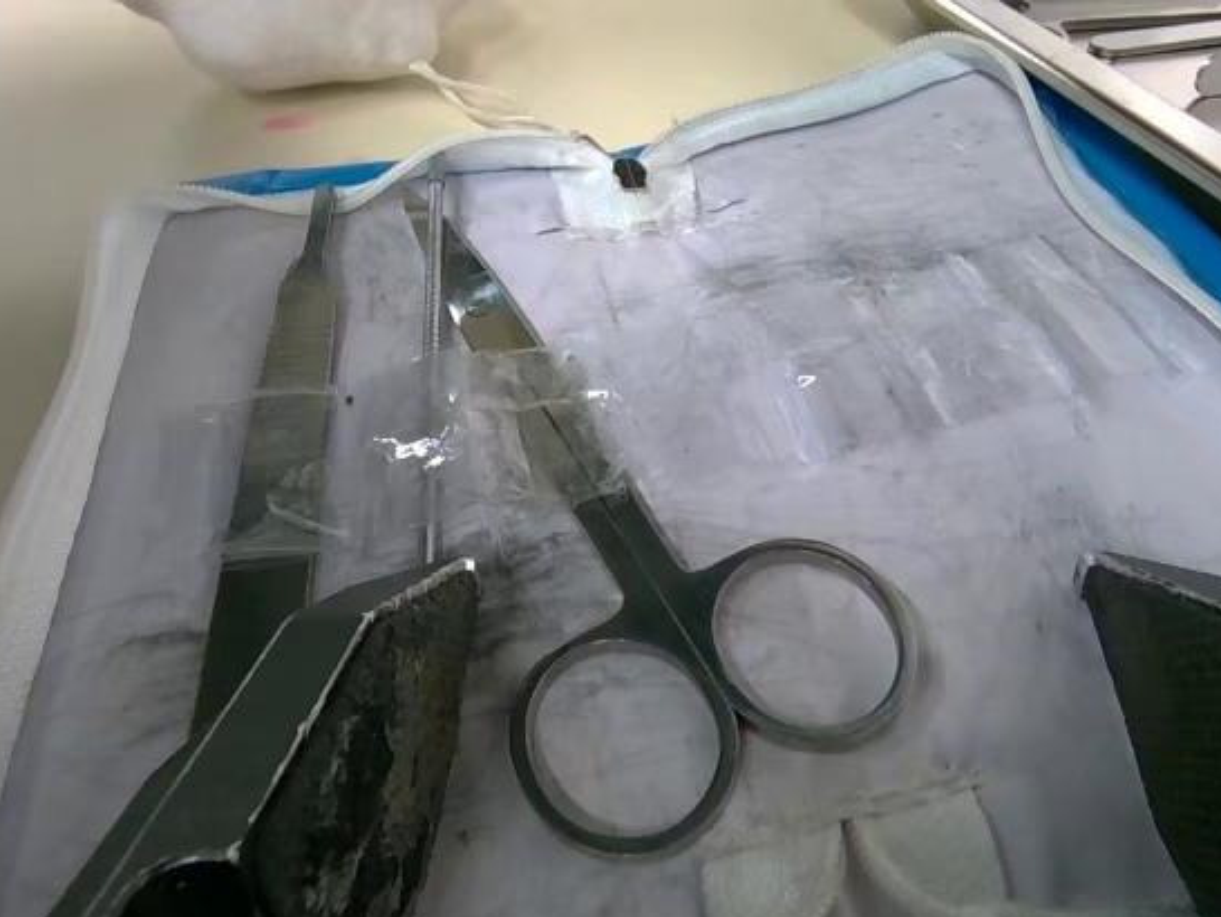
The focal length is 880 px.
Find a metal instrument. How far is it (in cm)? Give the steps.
Pixel: (667, 613)
Edge pixels: (591, 630), (916, 640)
Apparent span = √((916 − 591)² + (640 − 630)²) = 325 px
True span ≈ 3.8 cm
Depth = focal length × true span ÷ apparent span = 880 × 3.8 ÷ 325 = 10.3 cm
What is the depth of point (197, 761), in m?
0.059
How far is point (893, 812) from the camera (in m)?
0.089
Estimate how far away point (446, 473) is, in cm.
11.6
